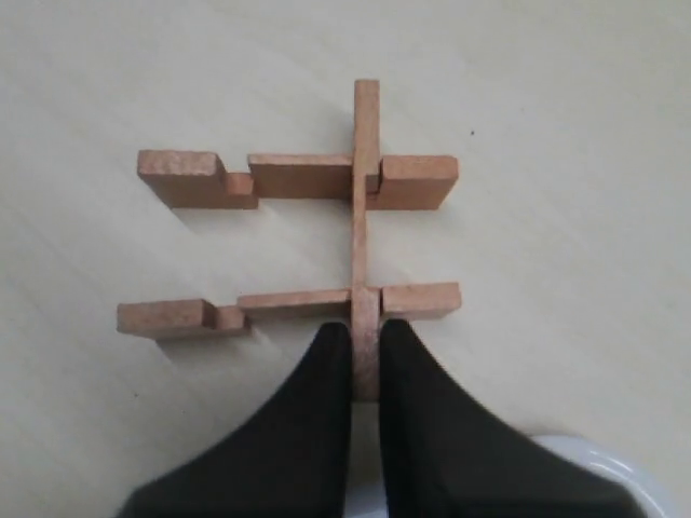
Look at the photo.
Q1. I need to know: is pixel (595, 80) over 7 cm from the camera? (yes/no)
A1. Yes

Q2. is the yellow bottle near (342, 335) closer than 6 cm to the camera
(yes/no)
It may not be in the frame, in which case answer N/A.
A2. N/A

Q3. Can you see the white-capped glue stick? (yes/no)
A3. No

